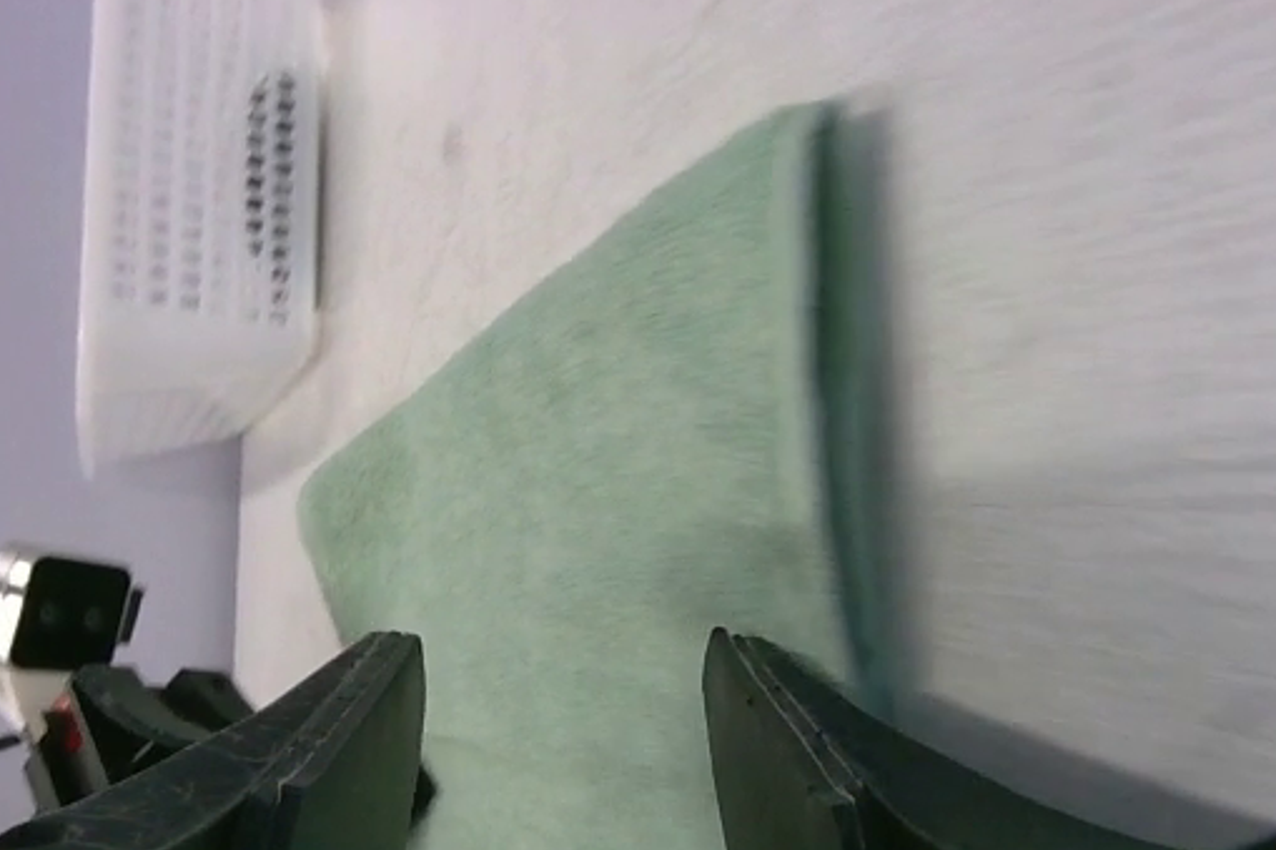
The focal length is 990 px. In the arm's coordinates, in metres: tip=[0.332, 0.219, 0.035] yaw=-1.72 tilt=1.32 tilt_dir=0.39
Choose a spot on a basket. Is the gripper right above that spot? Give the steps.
Basket: at (196, 196)
Going straight down, the gripper lands at: (729, 641)
Error right in the image: about -0.318 m
Error up in the image: about 0.194 m
Image right, in the arm's axes = (cos(yaw), sin(yaw)) = (cos(-1.72), sin(-1.72)) = (-0.149, -0.989)
Image up, in the arm's axes = (-sin(yaw), cos(yaw)) = (0.989, -0.149)
Move = error right * image right + error up * image up = -0.318 * (-0.149, -0.989) + 0.194 * (0.989, -0.149) = (0.239, 0.286) m
Goal = tip + move = (0.332, 0.219) + (0.239, 0.286) = (0.571, 0.505) m
Distance to move = sqrt(0.239^2 + 0.286^2) = 0.373 m
Lined up (within 0.02 m)? 0.373 >= 0.02, so no
